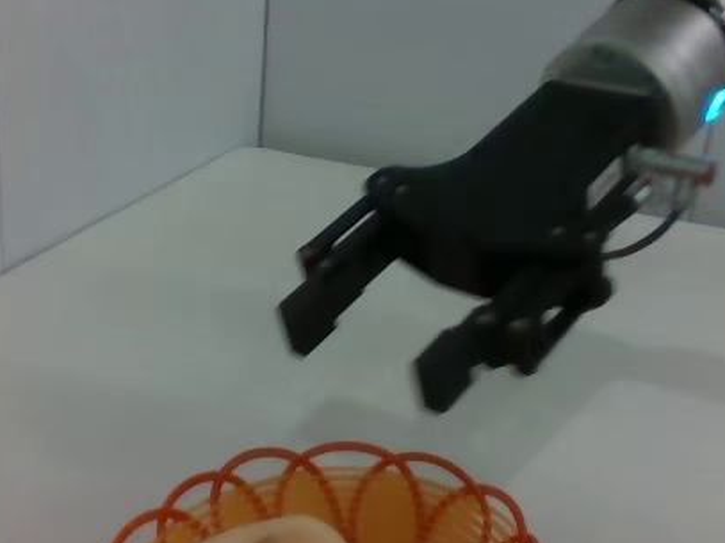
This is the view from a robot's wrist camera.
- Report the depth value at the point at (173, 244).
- approx. 74.2 cm
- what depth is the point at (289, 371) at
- approx. 58.9 cm
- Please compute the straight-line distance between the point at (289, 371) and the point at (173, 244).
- approx. 19.2 cm
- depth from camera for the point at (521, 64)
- approx. 90.5 cm
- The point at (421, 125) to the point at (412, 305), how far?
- approx. 29.7 cm
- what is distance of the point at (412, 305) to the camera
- approx. 69.0 cm
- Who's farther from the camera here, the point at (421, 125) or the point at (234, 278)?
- the point at (421, 125)
